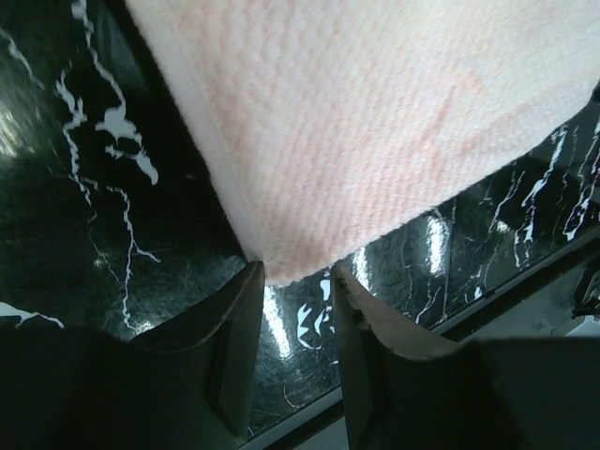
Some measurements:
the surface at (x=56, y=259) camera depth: 0.120 metres
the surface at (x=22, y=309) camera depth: 0.123 metres
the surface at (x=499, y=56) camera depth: 0.147 metres
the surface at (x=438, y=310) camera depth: 0.255 metres
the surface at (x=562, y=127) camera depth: 0.220 metres
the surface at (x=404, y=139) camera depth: 0.143 metres
